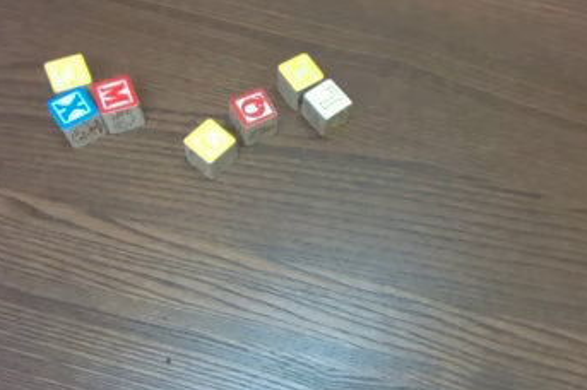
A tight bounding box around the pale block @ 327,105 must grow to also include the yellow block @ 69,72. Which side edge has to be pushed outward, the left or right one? left
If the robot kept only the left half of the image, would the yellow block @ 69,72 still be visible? yes
